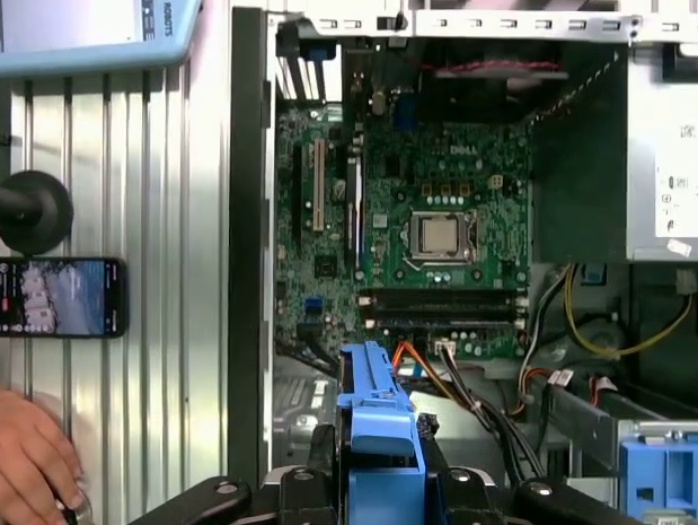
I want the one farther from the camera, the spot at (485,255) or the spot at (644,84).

The spot at (485,255) sits farther back.

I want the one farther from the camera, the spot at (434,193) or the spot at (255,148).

The spot at (434,193) sits farther back.

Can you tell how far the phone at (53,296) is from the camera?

Approximately 43.0 cm.

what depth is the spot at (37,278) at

Estimated at 43.0 cm.

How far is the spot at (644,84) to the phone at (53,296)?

52.5 cm

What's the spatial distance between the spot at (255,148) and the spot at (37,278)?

Somewhere around 30.4 cm.

